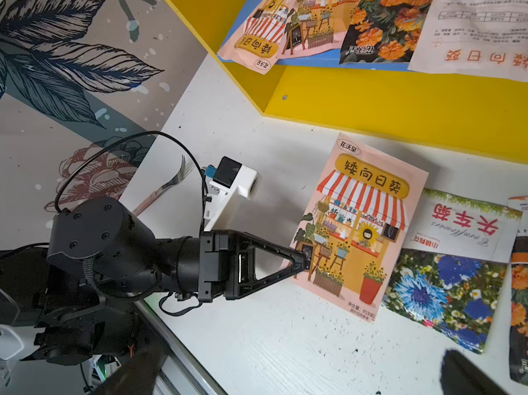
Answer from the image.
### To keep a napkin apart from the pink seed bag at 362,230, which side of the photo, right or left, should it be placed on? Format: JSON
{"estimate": "left"}

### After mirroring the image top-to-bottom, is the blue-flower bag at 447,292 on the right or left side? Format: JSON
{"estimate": "right"}

